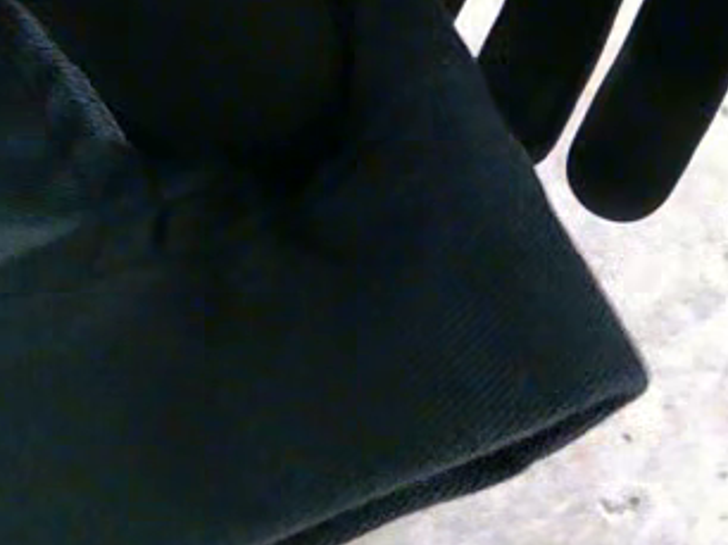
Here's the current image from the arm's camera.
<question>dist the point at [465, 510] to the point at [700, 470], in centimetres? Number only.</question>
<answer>15.7</answer>
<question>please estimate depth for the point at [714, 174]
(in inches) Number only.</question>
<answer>26.4</answer>
